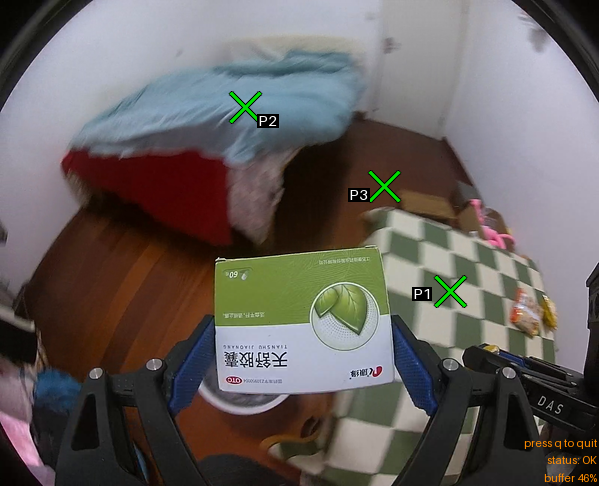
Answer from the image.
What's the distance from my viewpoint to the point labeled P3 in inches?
54.0
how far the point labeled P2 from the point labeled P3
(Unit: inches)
43.0
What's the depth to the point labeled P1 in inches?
16.1
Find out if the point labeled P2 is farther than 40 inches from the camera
no
